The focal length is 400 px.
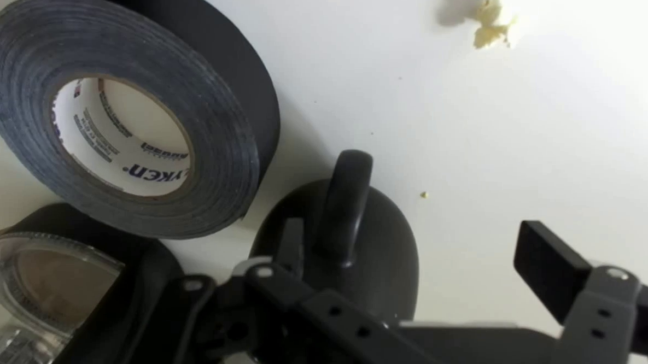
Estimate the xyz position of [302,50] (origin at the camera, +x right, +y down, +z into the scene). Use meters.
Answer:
(-0.011, -0.070, 0.213)

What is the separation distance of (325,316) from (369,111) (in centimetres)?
15.9

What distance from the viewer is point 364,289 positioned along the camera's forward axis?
182 mm

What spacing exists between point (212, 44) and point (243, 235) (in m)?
0.165

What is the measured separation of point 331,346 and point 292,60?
169 mm

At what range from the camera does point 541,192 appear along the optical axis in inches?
9.52

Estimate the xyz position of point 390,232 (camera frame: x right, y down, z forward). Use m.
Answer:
(0.035, 0.027, 0.211)

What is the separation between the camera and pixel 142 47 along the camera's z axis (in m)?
0.179

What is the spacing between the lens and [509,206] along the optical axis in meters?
0.253

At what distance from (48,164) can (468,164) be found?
0.249 meters

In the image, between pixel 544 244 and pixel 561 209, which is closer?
pixel 544 244

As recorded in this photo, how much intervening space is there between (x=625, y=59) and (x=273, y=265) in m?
0.191

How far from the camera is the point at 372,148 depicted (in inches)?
9.58

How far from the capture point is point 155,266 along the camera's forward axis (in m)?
0.309

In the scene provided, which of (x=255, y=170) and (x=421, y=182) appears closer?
(x=255, y=170)

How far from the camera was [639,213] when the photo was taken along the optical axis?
0.240 meters

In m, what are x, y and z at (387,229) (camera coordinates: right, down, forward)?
(0.034, 0.025, 0.211)

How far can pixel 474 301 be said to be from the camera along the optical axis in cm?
31.8

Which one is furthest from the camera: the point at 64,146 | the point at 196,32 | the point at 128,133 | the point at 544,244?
the point at 128,133

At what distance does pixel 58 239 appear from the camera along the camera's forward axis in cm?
28.7

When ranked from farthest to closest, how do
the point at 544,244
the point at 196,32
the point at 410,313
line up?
the point at 410,313 > the point at 196,32 > the point at 544,244

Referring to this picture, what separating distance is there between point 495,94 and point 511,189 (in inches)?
2.63

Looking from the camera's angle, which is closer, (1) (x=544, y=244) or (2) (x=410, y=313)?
(1) (x=544, y=244)
